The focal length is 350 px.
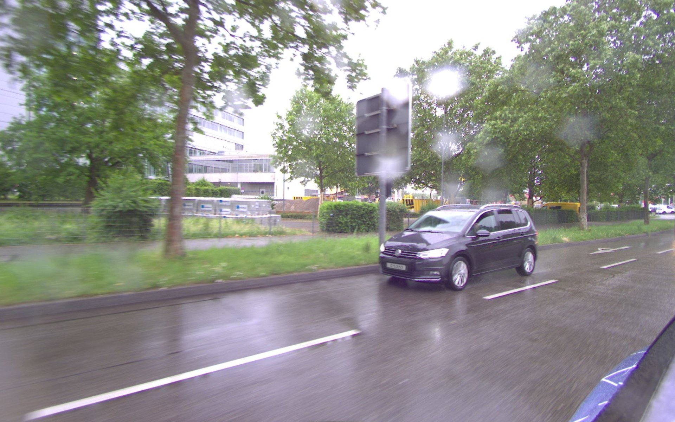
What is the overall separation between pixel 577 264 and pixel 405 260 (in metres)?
6.12

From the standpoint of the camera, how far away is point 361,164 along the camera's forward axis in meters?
12.6

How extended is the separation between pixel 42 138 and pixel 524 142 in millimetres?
29396

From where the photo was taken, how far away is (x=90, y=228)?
45.5 feet

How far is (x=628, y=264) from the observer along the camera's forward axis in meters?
9.65

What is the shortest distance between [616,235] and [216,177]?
66.1 m

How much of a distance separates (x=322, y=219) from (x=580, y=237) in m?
12.8

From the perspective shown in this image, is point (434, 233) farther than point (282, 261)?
No

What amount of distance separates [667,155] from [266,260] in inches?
1501

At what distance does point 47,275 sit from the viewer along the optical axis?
639 centimetres

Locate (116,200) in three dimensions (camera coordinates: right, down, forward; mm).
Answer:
(-8558, -246, 13791)

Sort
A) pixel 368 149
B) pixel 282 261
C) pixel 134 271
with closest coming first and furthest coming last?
pixel 134 271 → pixel 282 261 → pixel 368 149

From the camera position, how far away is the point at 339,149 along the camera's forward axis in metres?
31.8

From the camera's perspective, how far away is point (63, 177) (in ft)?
65.8

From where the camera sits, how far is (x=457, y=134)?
29.2 metres

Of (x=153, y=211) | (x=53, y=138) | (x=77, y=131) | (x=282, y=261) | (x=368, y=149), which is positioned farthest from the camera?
(x=153, y=211)

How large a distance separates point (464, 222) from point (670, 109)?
856 inches

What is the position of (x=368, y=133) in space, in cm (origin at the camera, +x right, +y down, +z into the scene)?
(125, -251, 1239)

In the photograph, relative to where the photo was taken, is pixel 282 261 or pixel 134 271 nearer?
pixel 134 271

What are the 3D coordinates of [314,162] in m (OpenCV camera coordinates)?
(-1.84, -4.25, 35.08)

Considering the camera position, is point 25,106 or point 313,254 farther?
point 25,106

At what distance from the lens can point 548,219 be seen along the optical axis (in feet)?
116

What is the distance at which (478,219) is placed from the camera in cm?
767
